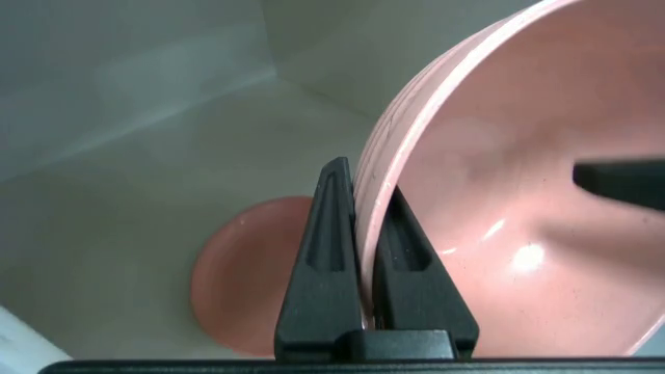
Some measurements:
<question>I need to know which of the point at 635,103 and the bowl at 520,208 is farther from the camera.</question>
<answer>That would be the bowl at 520,208.</answer>
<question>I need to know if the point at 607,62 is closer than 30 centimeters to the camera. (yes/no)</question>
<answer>Yes.</answer>
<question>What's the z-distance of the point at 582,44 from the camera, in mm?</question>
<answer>It's 122 millimeters away.</answer>
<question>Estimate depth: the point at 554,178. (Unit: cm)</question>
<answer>About 16.4 centimeters.</answer>
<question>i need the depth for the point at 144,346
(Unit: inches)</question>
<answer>Somewhere near 11.3 inches.</answer>
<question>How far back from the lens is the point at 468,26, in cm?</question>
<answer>I'd say 34.2 centimeters.</answer>
